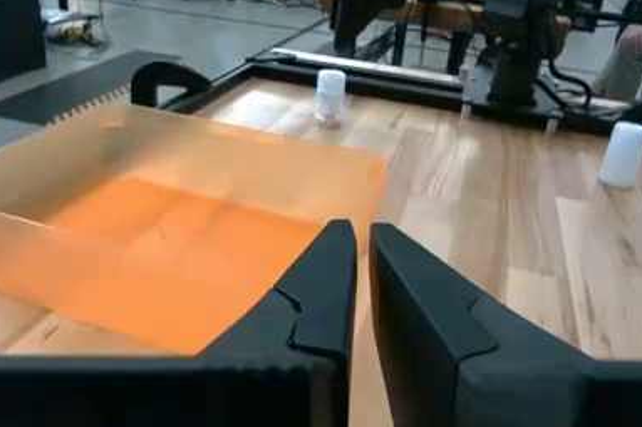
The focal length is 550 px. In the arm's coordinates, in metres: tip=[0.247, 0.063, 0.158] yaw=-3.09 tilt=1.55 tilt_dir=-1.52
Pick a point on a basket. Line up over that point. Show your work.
Basket: at (148, 228)
Spot straight below the gripper: below the image
Gap right in the image ~ -0.133 m
Gap up in the image ~ 0.280 m
Image right, in the arm's axes = (cos(yaw), sin(yaw)) = (cos(-3.09), sin(-3.09)) = (-0.999, -0.052)
Image up, in the arm's axes = (-sin(yaw), cos(yaw)) = (0.052, -0.999)
Move = gap right * image right + gap up * image up = -0.133 * (-0.999, -0.052) + 0.280 * (0.052, -0.999) = (0.147, -0.273) m
Target = tip + move = (0.247, 0.063) + (0.147, -0.273) = (0.394, -0.210) m
Distance to move = sqrt(0.147**2 + (-0.273)**2) = 0.310 m
Lined up before moving (within 0.02 m)? 0.310 >= 0.02, so no
